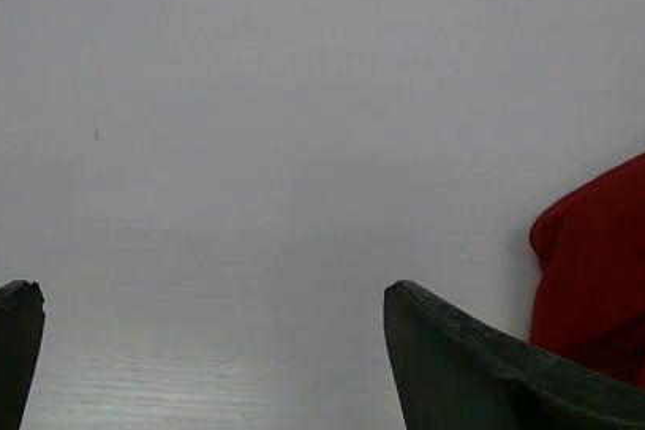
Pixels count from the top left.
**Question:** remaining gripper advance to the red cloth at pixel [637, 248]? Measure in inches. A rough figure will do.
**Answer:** 4in

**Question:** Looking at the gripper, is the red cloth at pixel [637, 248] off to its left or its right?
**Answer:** right

